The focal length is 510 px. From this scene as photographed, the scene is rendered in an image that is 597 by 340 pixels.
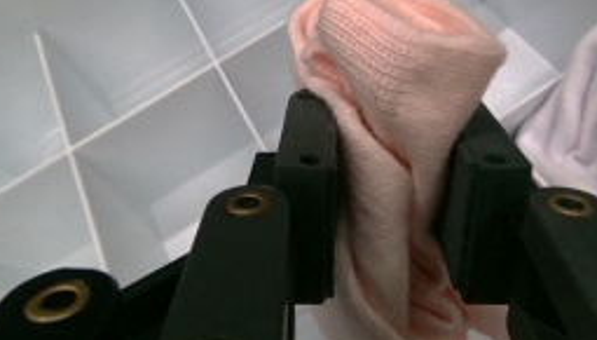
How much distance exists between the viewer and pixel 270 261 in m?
0.063

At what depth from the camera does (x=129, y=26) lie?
0.813 ft

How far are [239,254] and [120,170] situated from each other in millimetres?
157

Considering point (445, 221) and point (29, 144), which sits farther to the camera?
point (29, 144)

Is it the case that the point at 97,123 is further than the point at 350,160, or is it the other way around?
the point at 97,123

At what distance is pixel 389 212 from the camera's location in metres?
0.089

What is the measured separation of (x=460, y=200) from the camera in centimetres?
8.3

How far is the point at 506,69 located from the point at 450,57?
0.150 m

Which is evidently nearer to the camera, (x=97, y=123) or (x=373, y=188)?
(x=373, y=188)

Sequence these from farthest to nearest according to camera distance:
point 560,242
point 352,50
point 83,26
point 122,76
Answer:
point 122,76, point 83,26, point 352,50, point 560,242

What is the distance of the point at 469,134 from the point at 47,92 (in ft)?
0.748

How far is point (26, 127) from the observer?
0.261 meters

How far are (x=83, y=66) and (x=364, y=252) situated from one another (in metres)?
0.207

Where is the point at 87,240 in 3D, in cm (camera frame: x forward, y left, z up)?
(23.4, 9.1, -3.0)

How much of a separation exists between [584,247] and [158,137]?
0.562ft

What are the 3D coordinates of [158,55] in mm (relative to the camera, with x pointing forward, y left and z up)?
(264, 71, 59)

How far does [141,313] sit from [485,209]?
5.2 cm

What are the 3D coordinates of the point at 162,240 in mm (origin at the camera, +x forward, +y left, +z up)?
(227, 57, -30)

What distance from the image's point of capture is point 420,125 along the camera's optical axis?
0.277 feet

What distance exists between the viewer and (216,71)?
19.1cm

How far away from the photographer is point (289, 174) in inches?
3.11

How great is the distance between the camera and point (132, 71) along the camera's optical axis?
0.868 feet

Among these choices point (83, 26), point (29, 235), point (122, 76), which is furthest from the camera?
point (122, 76)
